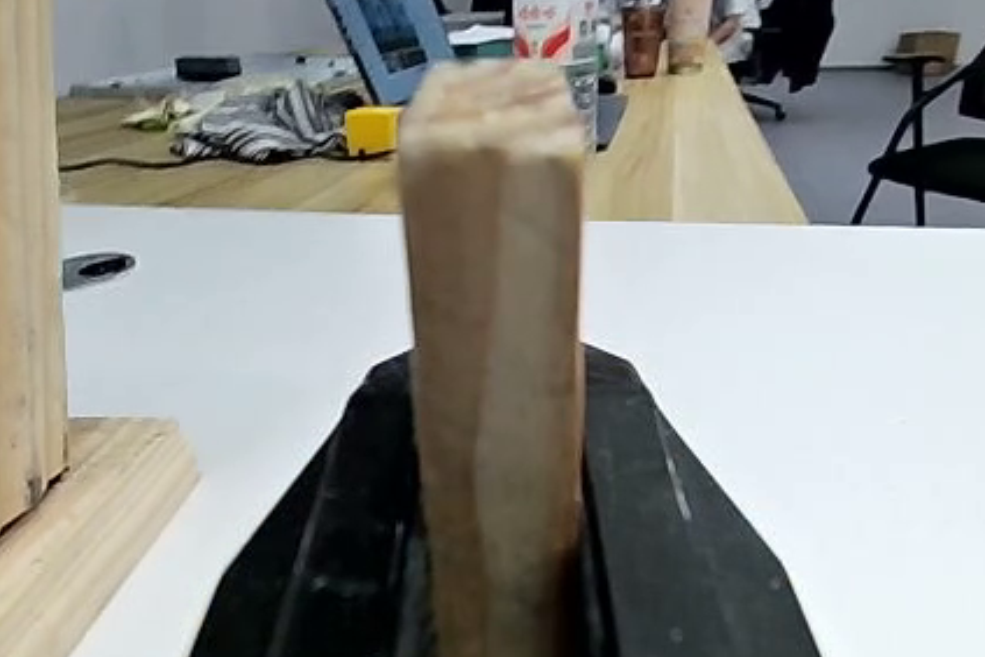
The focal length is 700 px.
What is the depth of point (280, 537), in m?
0.061
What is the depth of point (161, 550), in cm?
18.1
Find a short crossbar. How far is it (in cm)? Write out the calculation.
Pixel: (492, 362)
Opposite edges: (420, 467), (580, 467)
Size in the image = 580 - 420 = 160 px
Physical size ≈ 1.3 cm
Distance from the camera = focal length · physical size / size in the image = 700 · 1.3 / 160 = 5.7 cm
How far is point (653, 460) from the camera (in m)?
0.064
